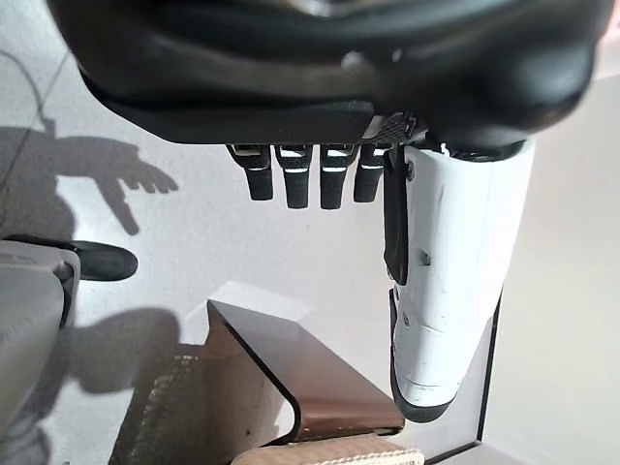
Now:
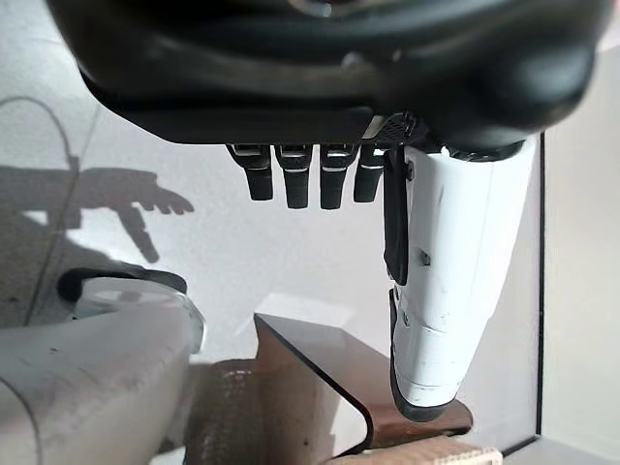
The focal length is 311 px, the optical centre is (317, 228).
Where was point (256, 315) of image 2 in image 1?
[209, 301]
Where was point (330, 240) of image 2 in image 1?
[296, 235]
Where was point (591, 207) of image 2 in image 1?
[553, 231]
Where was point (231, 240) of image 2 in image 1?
[192, 224]
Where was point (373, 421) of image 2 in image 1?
[301, 414]
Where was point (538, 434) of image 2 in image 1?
[478, 440]
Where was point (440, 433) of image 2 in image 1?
[371, 431]
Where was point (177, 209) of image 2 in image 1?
[138, 186]
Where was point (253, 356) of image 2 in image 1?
[202, 343]
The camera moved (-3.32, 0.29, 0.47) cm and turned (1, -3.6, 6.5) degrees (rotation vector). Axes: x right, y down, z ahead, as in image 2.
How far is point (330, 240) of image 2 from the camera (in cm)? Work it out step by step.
In image 1: (296, 235)
Lens distortion: small
Without the rotation = (296, 235) rotated by (-1, 3.6, -6.5) degrees = (317, 242)
Disparity in x = 317 − 330 = -13 px
Pixels from centre = 317 − 317 = 0 px
Depth = (focal length × move right − pixels from centre × move ahead) / disparity = (311 × (-3.32) − 0 × 0.47) / (-13) = (-1032.52 − 0) / (-13) = -1032.52 / (-13) = 79.4 cm
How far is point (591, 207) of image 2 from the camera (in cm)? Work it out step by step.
In image 1: (553, 231)
Lens distortion: small
Without the rotation = (553, 231) rotated by (-1, 3.6, -6.5) degrees = (584, 207)
Disparity in x = 584 − 591 = -7 px, too small to triangulate
Depth ≈ 154.0 cm
